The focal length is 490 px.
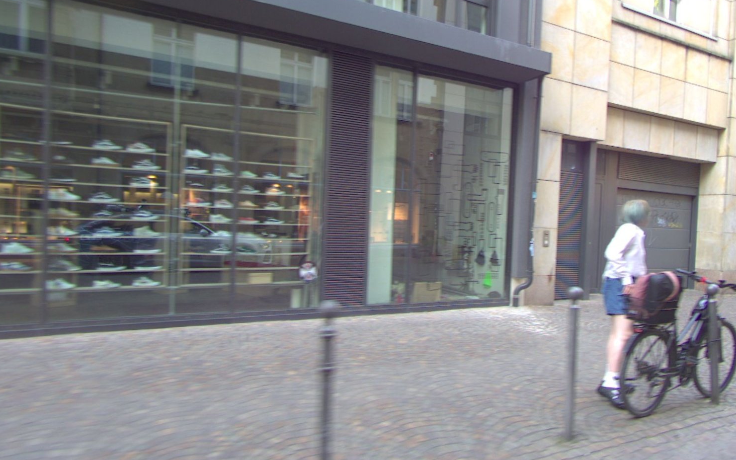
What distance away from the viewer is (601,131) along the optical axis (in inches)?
373

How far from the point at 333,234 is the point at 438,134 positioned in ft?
14.9

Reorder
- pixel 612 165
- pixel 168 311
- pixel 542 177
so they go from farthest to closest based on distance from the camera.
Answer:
pixel 612 165 → pixel 542 177 → pixel 168 311

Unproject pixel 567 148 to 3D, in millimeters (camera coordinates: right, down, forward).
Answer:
(3991, -1568, 9625)

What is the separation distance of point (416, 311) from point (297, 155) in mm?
3072

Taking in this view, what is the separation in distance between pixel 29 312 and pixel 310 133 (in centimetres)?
421

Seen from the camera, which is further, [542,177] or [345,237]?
[542,177]

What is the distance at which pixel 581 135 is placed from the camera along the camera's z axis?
9.50 metres

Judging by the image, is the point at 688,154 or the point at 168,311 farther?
the point at 688,154

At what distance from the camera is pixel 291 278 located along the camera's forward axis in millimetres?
7001

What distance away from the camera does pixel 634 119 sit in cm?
1033

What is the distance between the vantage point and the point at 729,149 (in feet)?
37.7

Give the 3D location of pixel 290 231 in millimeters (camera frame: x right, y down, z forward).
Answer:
(-1100, 15, 7033)

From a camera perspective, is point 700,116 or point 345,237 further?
point 700,116

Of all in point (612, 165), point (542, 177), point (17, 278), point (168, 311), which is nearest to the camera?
point (168, 311)

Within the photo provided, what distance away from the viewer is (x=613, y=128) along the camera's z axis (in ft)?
33.0

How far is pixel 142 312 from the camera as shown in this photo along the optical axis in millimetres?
6159

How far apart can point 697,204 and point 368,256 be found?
9.35 m

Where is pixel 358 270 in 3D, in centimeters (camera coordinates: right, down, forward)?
(-14, 59, 738)

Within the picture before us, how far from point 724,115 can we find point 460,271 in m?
7.82

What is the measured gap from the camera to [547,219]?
894cm

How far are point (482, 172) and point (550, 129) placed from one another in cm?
142

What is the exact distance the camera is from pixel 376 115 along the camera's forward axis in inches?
302
